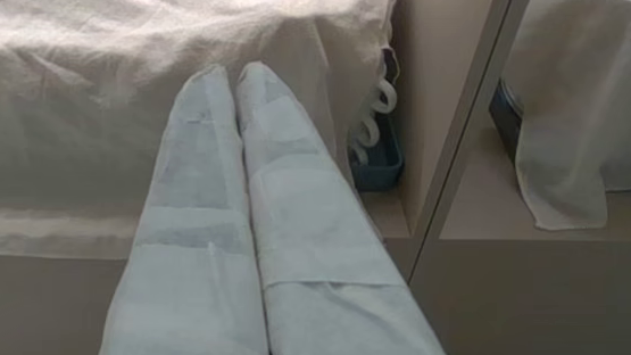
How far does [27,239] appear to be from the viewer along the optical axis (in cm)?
81.7

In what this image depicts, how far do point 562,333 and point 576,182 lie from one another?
0.850 ft

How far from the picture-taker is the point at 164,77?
79.9 cm

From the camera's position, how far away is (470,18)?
28.38 inches

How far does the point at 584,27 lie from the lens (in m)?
0.896

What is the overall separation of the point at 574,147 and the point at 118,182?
0.536 m

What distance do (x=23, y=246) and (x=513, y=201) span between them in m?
0.595

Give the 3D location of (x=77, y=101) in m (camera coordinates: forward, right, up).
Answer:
(0.797, -0.267, 0.084)

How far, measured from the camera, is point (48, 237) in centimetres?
82.2

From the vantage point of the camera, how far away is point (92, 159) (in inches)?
32.67

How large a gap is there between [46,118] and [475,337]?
2.151 feet

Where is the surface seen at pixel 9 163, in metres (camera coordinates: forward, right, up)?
(0.818, -0.357, 0.015)

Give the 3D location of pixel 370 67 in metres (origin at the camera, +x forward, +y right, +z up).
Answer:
(0.850, 0.057, 0.124)

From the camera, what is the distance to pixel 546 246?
37.28 inches

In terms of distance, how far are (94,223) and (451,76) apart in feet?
1.402

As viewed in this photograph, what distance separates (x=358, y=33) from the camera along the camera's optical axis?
833mm

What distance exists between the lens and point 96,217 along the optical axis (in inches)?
33.41

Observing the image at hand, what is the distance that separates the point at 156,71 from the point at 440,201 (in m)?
0.347
